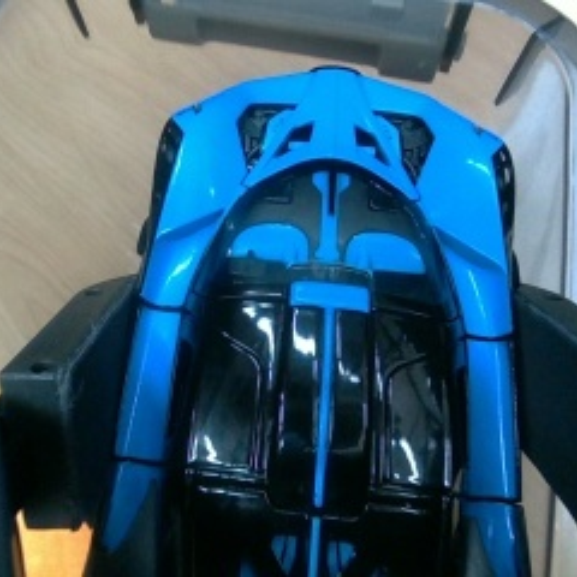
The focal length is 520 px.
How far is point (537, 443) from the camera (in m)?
0.081
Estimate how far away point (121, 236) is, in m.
0.259
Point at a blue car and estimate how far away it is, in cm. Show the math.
Position in the image: (316, 450)
Opposite edges: (135, 322), (510, 322)
Apparent size = 510 - 135 = 375 px
True size: about 5.9 cm
Distance = focal length * true size / apparent size = 520 * 5.9 / 375 = 8.2 cm
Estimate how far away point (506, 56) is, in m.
0.286
